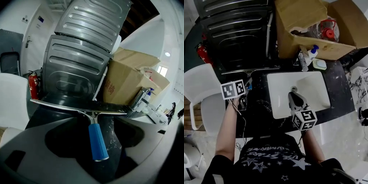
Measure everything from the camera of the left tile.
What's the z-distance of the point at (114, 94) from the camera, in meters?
Roughly 0.434 m.
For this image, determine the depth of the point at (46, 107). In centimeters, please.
Roughly 13.5 cm from the viewpoint.
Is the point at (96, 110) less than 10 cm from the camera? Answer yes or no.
No
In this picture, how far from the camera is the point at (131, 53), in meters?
Approximately 0.392 m.
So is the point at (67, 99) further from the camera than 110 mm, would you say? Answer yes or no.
Yes
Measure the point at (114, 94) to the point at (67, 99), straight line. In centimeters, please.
It's about 37.4 cm.
